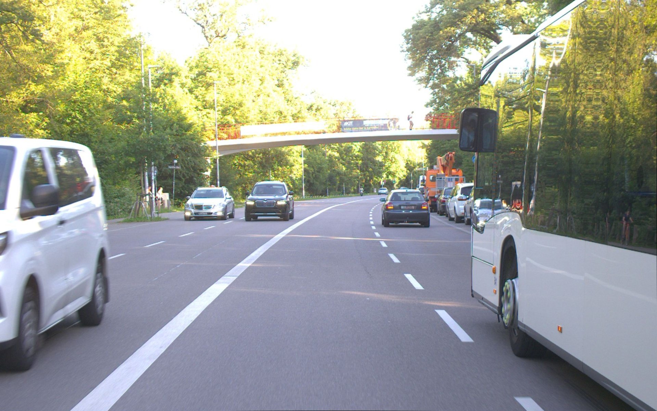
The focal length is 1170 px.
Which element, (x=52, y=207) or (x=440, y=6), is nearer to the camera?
(x=52, y=207)

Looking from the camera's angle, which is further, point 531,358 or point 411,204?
point 411,204

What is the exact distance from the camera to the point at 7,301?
9556 mm

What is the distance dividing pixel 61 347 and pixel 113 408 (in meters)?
2.46

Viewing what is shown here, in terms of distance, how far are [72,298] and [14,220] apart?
110 cm

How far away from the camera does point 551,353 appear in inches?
360

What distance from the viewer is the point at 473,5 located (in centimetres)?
7156

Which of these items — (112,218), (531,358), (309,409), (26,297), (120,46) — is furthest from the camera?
(120,46)

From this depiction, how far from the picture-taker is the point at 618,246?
6943 mm

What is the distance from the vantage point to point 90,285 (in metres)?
11.5

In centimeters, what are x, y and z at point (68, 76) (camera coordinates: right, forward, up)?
(-1108, 5034, 532)

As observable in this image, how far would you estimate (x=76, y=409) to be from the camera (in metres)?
8.00

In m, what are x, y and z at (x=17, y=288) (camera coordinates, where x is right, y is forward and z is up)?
(-2.53, 9.60, -0.71)

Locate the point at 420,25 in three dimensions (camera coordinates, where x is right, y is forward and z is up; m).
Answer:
(5.95, 73.88, 10.98)

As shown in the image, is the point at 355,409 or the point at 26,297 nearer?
the point at 355,409

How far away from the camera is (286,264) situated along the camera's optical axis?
73.5 feet

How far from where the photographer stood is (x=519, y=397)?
863 cm

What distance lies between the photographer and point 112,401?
8.25 m

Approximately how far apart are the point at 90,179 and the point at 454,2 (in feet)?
212

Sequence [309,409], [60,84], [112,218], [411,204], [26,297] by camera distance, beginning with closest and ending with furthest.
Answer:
[309,409] < [26,297] < [112,218] < [411,204] < [60,84]

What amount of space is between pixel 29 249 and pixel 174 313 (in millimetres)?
4178

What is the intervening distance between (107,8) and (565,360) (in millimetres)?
67527

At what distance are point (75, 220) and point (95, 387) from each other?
8.61 ft
